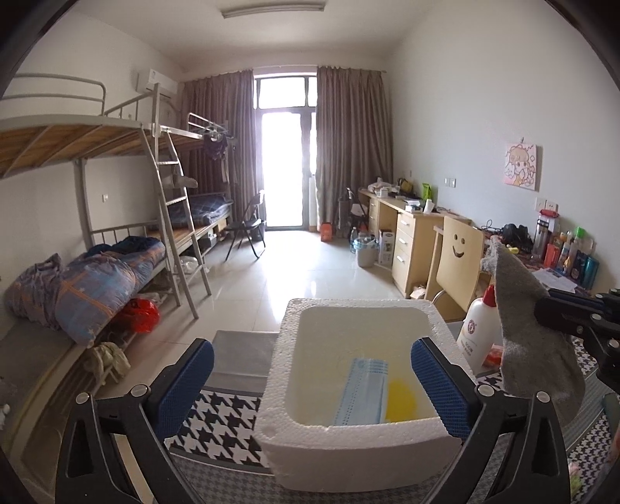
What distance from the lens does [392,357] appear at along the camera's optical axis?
26.6cm

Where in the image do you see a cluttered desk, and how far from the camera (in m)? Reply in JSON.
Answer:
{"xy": [411, 221], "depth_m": 1.702}

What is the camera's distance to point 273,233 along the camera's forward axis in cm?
367.0

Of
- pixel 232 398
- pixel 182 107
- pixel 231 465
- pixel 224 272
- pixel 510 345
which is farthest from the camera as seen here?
pixel 182 107

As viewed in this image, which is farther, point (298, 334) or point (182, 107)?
point (182, 107)

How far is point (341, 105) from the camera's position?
2937 mm

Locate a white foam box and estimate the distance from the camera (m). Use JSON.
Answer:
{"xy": [349, 304], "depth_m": 0.261}

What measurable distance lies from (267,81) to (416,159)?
2584 millimetres

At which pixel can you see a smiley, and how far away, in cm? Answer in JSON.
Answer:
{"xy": [458, 254], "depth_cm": 107.0}

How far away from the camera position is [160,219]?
4.900 ft

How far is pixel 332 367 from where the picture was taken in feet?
0.92

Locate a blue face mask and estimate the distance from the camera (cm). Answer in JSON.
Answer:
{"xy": [364, 392], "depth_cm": 18.9}

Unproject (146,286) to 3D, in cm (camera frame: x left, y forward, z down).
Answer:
(154.9, 184.2, 15.5)

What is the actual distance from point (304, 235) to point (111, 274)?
2916 millimetres

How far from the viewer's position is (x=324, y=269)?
251.7cm

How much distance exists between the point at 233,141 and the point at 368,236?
233.2 cm

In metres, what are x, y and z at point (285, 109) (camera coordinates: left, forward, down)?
(0.417, 3.071, -2.468)

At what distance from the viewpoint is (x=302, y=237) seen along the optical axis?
11.498ft

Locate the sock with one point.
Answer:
(535, 349)

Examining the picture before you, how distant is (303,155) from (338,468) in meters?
3.77

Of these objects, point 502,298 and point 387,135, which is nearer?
point 502,298

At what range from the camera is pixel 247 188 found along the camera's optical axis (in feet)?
10.99
